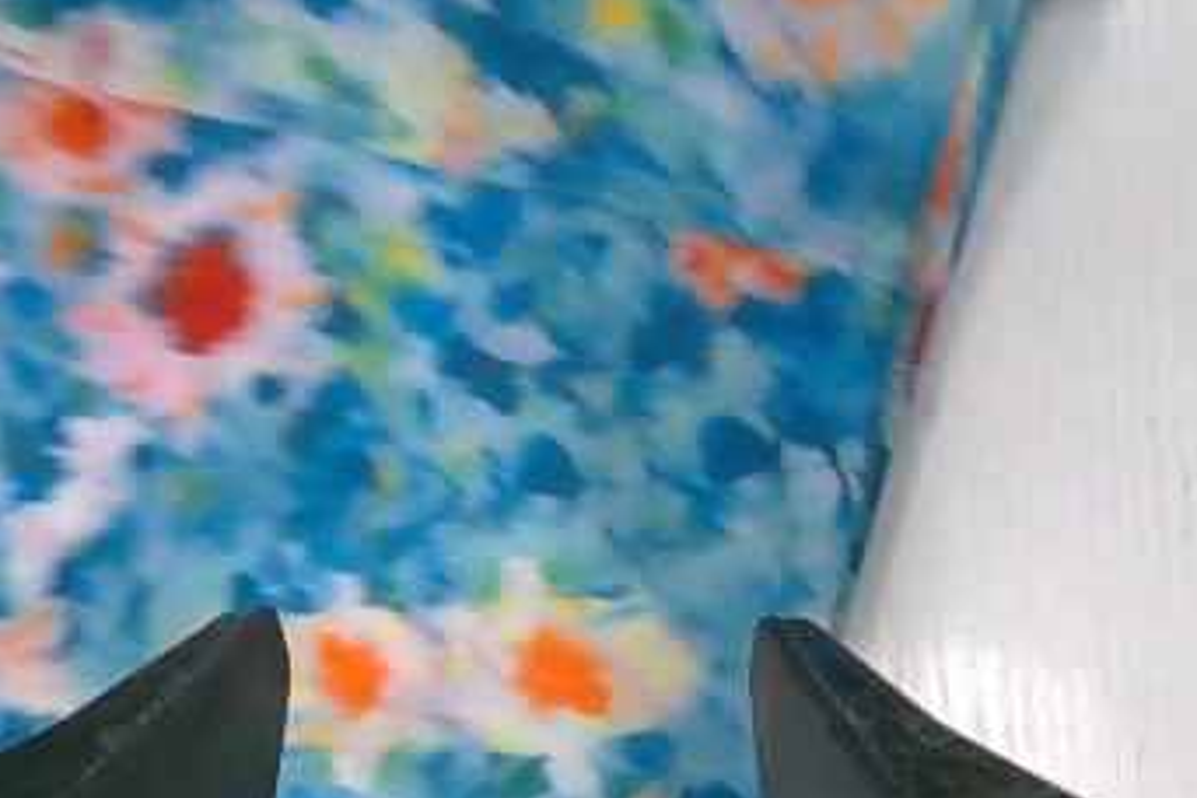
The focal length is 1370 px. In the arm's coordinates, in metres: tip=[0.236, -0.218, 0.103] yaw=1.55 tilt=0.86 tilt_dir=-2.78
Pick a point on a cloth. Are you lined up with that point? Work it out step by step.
Cloth: at (117, 138)
Going straight down, the gripper lands at: (716, 543)
Offset right in the picture ≈ -0.109 m
Offset up in the picture ≈ 0.070 m
Picture right, in the arm's axes = (cos(yaw), sin(yaw)) = (cos(1.55), sin(1.55)) = (0.021, 1.000)
Picture up, in the arm's axes = (-sin(yaw), cos(yaw)) = (-1.000, 0.021)
Move = offset right × picture right + offset up × picture up = -0.109 × (0.021, 1.000) + 0.070 × (-1.000, 0.021) = (-0.072, -0.108) m
Goal = tip + move = (0.236, -0.218) + (-0.072, -0.108) = (0.164, -0.326) m
Length of the move = √((-0.072)² + (-0.108)²) = 0.130 m
Lined up (within 0.02 m)? 0.130 ≥ 0.02, so no
